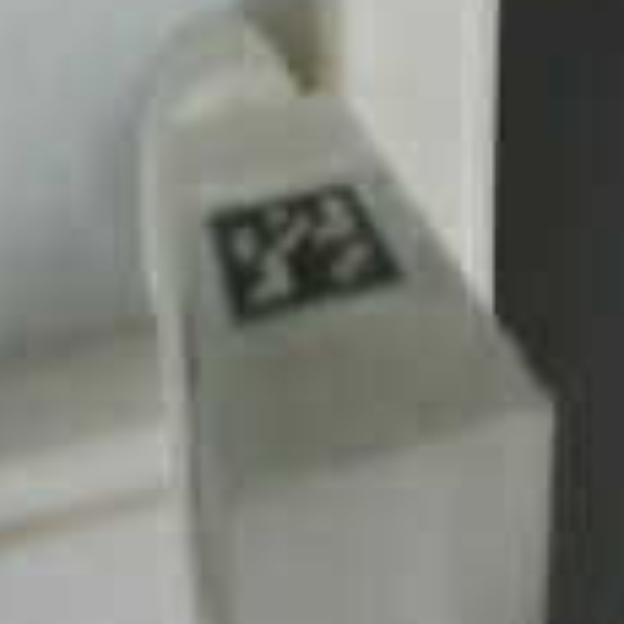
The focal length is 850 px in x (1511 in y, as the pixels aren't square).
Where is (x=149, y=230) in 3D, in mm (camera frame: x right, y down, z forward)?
(-29, -8, 150)

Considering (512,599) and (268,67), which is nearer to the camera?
(512,599)

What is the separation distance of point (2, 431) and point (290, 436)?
0.091 metres

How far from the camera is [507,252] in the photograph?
186 mm

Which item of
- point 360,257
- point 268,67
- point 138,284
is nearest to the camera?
point 360,257

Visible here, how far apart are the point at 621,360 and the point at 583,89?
0.121 ft

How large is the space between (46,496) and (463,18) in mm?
84

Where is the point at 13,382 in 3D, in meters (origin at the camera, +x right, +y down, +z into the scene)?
(-0.058, 0.008, 0.163)

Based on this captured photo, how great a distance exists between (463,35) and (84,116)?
70mm

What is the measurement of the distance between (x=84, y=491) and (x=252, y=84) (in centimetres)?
5.0

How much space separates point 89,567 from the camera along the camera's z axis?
0.151 m

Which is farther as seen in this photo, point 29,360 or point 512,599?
point 29,360

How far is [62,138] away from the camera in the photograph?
159 mm

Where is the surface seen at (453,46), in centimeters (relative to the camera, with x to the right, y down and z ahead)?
(2.3, -2.5, 14.4)

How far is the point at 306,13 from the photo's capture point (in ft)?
0.536

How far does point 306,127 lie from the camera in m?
0.126

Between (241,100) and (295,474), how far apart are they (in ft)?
0.219

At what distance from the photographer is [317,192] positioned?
112mm

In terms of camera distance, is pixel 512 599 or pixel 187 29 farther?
pixel 187 29

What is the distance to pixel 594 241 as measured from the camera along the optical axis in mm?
189

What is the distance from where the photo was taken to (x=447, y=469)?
0.079 meters

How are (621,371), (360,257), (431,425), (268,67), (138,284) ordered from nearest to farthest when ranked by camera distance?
(431,425)
(360,257)
(268,67)
(138,284)
(621,371)

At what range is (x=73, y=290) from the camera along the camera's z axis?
0.166m
